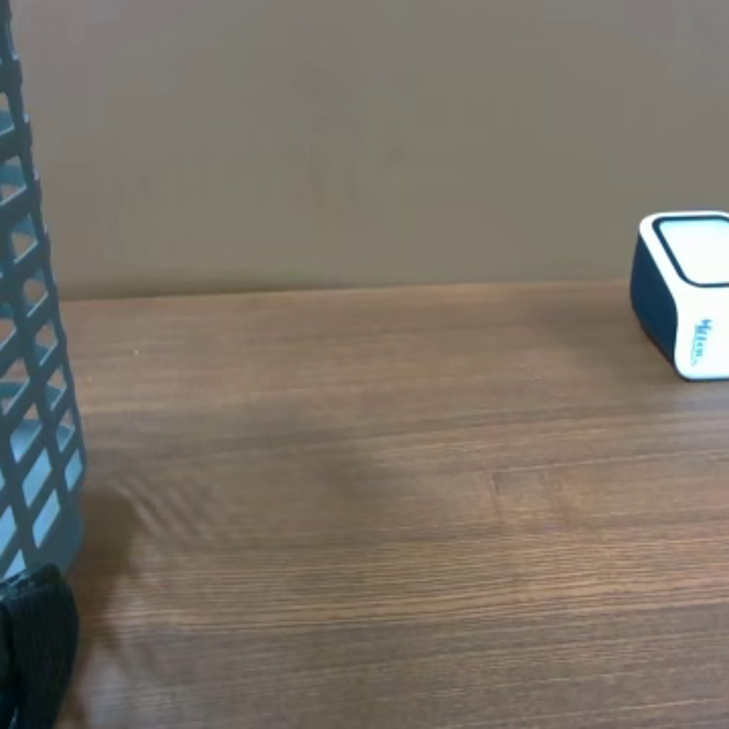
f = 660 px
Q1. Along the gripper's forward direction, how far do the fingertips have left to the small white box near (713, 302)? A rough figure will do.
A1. It's 353 mm.

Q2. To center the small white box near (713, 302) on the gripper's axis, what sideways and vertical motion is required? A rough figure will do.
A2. Go 201 mm right and 87 mm down.

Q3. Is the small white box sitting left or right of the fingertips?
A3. Right.

